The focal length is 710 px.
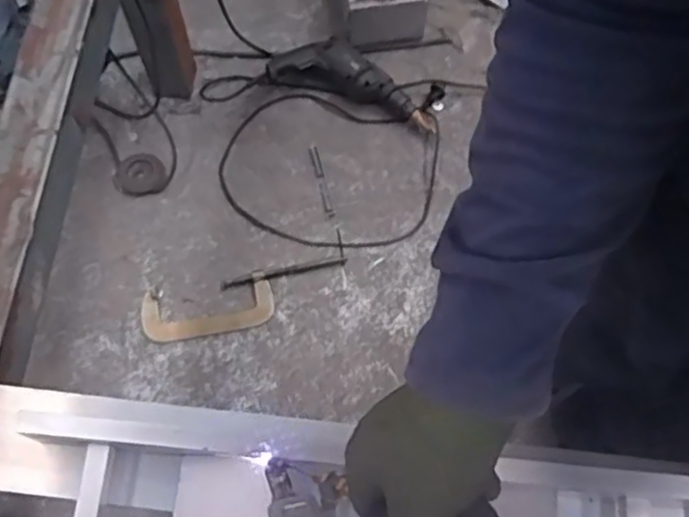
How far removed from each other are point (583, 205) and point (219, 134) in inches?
45.48

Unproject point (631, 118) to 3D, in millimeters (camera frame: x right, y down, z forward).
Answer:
(135, -65, 344)

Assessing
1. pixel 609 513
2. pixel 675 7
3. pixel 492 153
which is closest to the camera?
pixel 675 7

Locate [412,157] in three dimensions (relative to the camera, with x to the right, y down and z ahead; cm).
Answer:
(13.4, -19.6, 142.2)

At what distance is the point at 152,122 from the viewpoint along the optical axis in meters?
1.440

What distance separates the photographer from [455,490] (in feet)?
1.242

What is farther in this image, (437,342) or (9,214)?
(9,214)

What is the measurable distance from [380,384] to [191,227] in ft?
1.531

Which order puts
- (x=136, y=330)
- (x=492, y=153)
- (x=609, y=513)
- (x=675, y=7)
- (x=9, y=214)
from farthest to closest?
(x=136, y=330)
(x=9, y=214)
(x=609, y=513)
(x=492, y=153)
(x=675, y=7)

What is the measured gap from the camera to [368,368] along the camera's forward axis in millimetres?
1250

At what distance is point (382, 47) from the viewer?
1.510 metres

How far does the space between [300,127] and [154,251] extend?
1.250 feet

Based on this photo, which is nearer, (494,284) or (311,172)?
(494,284)

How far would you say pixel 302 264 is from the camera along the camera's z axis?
132.5cm

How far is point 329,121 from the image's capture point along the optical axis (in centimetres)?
145.4

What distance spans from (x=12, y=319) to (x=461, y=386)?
1.971ft

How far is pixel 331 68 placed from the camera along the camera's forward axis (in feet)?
4.711

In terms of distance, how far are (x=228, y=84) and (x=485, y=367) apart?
1.208 meters

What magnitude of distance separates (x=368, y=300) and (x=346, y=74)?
461 millimetres

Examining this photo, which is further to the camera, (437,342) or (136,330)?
(136,330)

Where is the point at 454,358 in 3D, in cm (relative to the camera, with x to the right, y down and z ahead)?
(5.7, 5.2, 37.0)

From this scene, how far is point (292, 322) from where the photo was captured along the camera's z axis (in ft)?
4.200

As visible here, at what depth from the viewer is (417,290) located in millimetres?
1310
